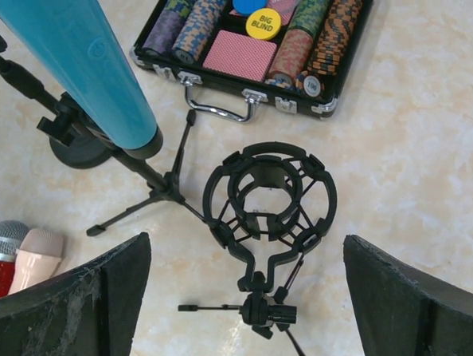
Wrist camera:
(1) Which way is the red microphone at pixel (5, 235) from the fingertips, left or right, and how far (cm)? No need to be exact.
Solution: 30 to the left
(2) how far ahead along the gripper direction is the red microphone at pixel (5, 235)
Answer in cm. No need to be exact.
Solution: 15
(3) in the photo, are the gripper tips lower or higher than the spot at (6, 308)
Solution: Higher.
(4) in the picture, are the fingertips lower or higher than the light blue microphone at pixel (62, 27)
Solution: Lower.
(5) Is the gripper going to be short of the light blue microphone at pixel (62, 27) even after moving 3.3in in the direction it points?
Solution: Nope.
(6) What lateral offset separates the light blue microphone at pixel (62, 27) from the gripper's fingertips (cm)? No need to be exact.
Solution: 7 to the left
